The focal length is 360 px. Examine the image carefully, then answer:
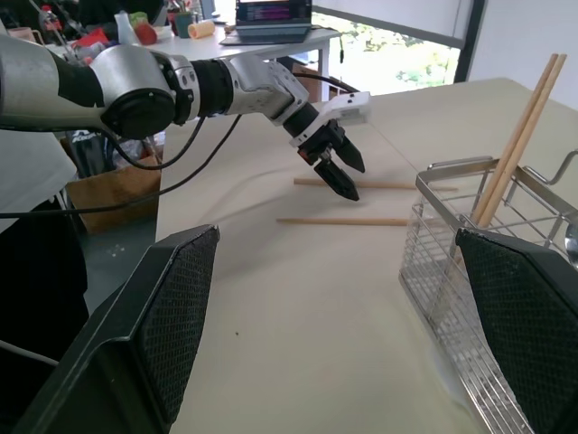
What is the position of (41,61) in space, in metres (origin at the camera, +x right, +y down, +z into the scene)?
(-0.187, -0.120, 0.270)

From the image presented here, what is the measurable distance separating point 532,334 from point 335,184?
1.330 feet

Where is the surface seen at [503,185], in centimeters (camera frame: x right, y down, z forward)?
(16.3, -2.3, 26.3)

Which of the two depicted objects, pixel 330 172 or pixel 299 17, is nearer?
pixel 330 172

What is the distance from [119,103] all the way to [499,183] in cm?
31.4

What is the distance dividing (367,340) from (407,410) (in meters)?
0.065

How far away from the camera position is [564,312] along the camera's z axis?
6.1cm

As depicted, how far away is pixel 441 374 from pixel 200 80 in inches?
13.65

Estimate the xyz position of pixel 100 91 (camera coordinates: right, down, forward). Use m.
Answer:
(-0.159, -0.108, 0.304)

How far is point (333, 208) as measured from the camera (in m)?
0.470

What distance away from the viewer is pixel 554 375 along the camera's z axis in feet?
0.208

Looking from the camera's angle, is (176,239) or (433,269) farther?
(433,269)

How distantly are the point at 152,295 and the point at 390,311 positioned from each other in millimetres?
317

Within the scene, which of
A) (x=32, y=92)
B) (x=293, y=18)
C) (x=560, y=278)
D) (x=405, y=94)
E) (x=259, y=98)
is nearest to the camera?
(x=560, y=278)

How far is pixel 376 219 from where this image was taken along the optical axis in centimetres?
44.6

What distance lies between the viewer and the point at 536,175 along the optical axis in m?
0.272

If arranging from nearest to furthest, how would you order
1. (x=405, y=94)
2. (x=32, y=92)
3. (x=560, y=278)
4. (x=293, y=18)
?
(x=560, y=278), (x=32, y=92), (x=405, y=94), (x=293, y=18)

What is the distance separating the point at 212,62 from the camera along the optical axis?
1.212ft

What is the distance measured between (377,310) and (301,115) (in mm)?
246

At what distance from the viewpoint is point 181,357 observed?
0.072 m

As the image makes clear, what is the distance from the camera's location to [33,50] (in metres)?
0.269

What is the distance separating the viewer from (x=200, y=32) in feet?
4.031

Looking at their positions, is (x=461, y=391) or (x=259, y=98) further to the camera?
(x=259, y=98)
